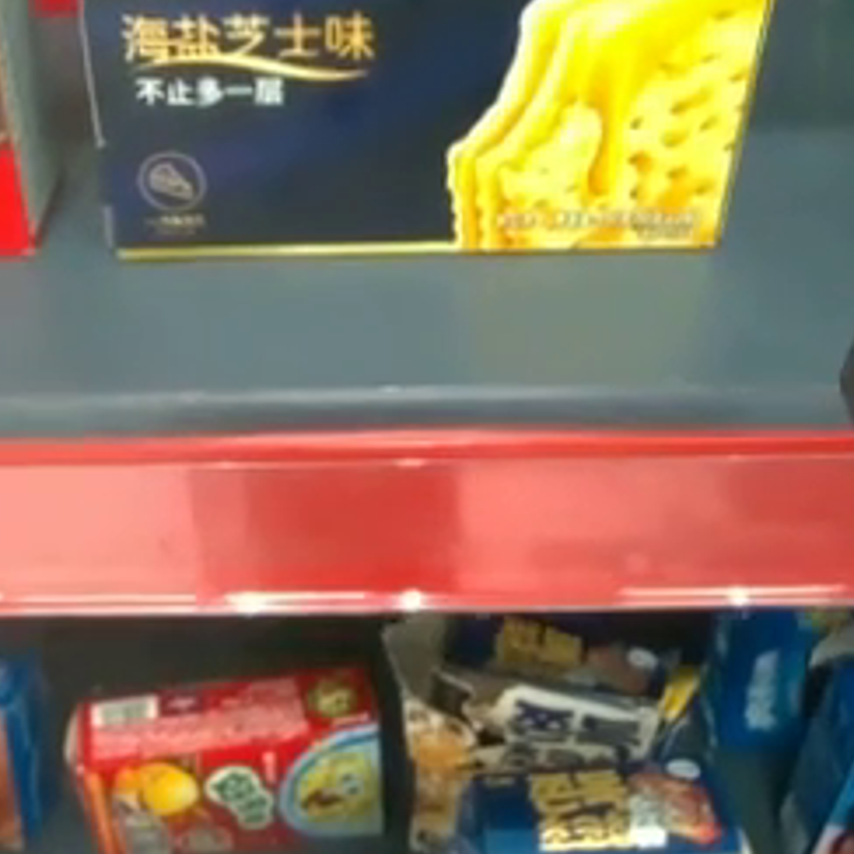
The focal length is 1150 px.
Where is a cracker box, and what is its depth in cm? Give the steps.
Position in the image: (435, 26)
Endpoints: (81, 34), (770, 19)
Size in pixels = sqrt((770 - 81)**2 + (34 - 19)**2) = 689 px
Physical size ~ 16.0 cm
Distance = focal length * physical size / size in pixels = 1150 * 16.0 / 689 = 26.7 cm
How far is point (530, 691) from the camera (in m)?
0.49
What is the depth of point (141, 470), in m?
0.24
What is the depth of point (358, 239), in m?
0.29
